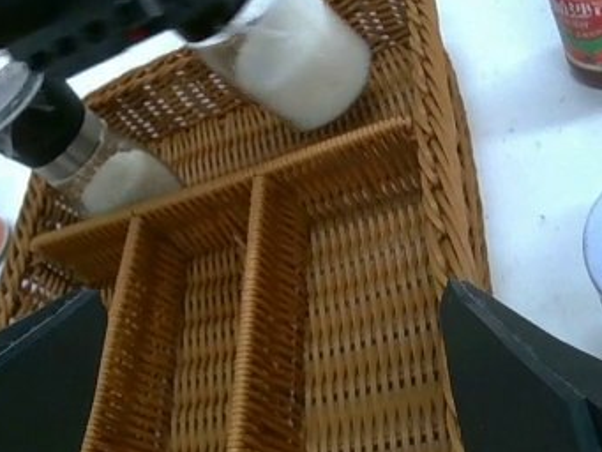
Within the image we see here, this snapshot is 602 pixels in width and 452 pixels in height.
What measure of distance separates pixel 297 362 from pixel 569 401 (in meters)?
0.26

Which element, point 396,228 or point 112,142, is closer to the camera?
point 396,228

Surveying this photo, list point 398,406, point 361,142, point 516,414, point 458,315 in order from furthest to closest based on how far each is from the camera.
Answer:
point 361,142, point 398,406, point 458,315, point 516,414

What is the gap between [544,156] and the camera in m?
0.35

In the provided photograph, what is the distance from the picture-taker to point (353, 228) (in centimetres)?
37.9

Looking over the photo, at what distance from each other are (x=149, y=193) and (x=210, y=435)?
15.7 cm

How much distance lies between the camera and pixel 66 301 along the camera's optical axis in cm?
12.8

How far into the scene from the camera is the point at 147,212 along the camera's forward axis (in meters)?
0.39

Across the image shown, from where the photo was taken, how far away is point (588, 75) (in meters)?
0.35

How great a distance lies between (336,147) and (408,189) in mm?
52

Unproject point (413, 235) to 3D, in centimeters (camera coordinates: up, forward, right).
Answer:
(-0.5, 35.6, 5.8)

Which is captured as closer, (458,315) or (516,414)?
(516,414)

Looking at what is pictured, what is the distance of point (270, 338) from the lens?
1.069 feet

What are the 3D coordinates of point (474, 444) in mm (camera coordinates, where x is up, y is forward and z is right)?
(-39, 126, 31)

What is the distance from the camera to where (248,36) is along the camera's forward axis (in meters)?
0.33

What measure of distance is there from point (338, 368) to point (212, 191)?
0.12 m

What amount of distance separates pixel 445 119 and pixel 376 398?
13.0cm

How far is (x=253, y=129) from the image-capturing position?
1.521 ft

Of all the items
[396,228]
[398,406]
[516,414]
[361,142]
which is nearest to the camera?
[516,414]

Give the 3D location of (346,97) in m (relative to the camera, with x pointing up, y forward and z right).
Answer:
(0.069, 0.376, 0.025)

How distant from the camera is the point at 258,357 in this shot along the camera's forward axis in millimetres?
312

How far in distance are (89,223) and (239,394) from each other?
0.557 ft

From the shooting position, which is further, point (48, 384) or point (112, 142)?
point (112, 142)
